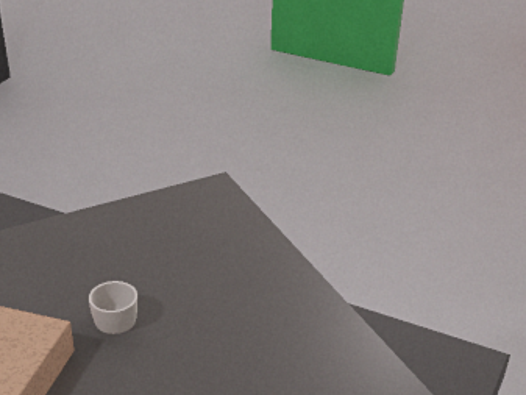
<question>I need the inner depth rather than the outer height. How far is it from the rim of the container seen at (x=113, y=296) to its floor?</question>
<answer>23 millimetres</answer>
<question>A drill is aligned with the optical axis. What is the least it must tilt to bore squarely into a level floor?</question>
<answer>57°</answer>
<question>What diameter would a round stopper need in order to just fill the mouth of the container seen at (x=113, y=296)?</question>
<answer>36 millimetres</answer>
